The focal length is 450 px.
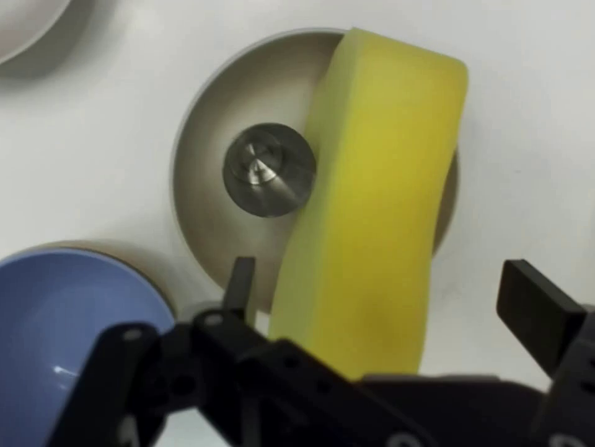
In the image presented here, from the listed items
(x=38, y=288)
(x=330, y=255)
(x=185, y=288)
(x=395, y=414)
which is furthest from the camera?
(x=185, y=288)

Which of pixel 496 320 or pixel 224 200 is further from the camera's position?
pixel 496 320

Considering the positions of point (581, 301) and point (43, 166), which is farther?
point (581, 301)

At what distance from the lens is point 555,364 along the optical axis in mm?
131

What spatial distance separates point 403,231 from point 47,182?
274mm

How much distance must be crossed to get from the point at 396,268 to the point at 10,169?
0.30 m

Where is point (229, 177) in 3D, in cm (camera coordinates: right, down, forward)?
(-4.3, -2.9, 28.5)

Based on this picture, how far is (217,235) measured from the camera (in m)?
0.37

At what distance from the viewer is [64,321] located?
347 mm

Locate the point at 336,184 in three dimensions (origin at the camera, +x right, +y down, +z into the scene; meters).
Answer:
(0.021, -0.021, 0.248)

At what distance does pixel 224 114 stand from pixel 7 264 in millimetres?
174

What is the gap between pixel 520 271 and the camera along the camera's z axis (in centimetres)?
14.6

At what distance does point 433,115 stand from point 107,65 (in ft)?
0.79

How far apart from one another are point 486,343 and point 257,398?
0.42 meters

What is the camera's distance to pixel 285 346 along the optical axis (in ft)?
0.32

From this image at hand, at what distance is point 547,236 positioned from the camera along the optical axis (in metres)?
0.44

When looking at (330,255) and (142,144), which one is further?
(142,144)

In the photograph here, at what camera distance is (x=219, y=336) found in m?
0.11

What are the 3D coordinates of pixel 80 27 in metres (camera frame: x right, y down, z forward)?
(-0.158, -0.143, 0.331)

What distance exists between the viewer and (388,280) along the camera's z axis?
0.24m

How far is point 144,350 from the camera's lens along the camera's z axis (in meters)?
0.10

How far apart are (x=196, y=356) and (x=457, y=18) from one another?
0.37m

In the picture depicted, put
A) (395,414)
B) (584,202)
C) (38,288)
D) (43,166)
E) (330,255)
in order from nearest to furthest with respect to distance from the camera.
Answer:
(395,414) < (330,255) < (38,288) < (43,166) < (584,202)
